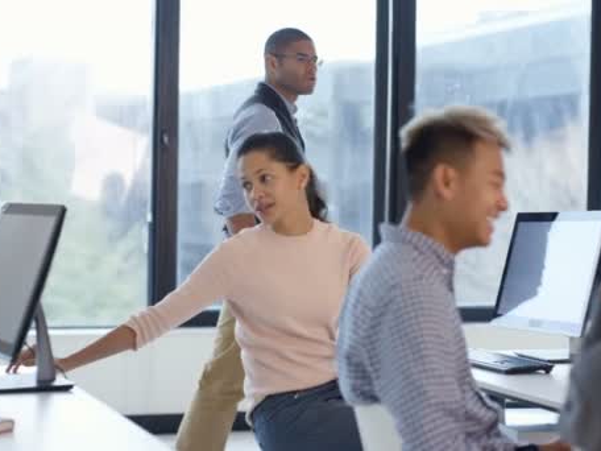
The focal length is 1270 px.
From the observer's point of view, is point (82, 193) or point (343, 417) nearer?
point (343, 417)

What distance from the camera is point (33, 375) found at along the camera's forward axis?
2999mm

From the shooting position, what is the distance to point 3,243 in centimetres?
281

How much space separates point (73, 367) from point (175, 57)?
2.70m

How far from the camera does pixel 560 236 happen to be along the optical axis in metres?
3.38

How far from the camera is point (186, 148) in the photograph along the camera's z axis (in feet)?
18.1

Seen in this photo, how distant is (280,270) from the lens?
3083 millimetres

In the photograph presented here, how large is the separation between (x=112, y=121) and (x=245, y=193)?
244cm

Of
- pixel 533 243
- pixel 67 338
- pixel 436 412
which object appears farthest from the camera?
pixel 67 338

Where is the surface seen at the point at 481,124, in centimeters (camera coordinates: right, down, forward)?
(30, -16, 208)

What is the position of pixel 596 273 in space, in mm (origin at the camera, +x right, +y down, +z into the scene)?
(751, 122, 3221)

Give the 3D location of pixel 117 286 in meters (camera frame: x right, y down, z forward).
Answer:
(-0.78, 0.26, 5.48)

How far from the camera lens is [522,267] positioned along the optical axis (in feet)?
11.5

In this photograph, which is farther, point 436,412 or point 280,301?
point 280,301

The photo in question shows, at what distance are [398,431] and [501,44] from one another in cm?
430

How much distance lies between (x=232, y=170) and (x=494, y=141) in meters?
1.99

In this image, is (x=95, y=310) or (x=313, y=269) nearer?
(x=313, y=269)

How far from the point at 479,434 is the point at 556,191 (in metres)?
4.31

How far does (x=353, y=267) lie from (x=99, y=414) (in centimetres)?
88

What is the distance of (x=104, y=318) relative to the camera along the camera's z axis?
215 inches

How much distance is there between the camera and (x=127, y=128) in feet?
18.0

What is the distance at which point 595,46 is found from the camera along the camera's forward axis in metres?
6.13

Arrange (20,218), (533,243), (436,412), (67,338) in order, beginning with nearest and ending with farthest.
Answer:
(436,412) < (20,218) < (533,243) < (67,338)
